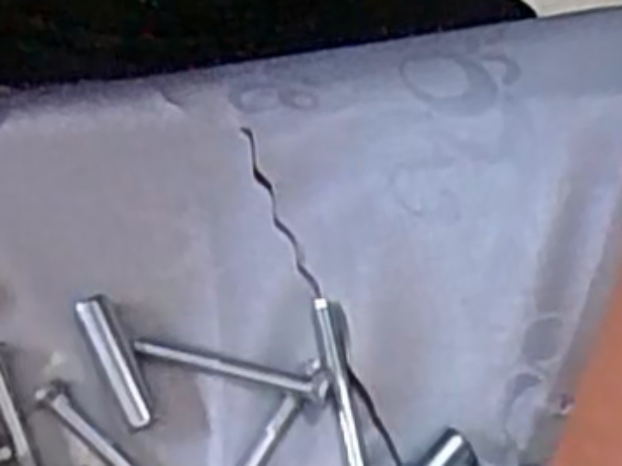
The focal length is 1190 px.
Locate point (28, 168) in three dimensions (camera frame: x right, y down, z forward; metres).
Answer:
(-0.085, -0.019, 0.353)

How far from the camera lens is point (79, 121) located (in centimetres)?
35.9

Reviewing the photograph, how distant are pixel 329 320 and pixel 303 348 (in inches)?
0.43

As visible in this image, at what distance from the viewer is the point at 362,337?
13.61 inches

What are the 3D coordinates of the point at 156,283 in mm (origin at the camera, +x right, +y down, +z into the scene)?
(-45, 15, 346)

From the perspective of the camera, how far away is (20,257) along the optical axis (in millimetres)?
346

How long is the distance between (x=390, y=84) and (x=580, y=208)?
0.068 m

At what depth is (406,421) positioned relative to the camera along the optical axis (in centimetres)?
34.1

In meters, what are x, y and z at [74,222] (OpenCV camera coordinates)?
(-0.070, -0.003, 0.350)

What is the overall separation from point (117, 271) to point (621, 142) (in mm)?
155

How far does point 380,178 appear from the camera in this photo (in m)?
0.359

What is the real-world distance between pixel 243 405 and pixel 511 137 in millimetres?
114

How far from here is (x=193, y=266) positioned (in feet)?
1.141

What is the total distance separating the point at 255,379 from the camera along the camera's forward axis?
336mm

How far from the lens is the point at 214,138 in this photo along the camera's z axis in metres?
0.359

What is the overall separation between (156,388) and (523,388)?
10.4cm

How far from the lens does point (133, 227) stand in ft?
1.149
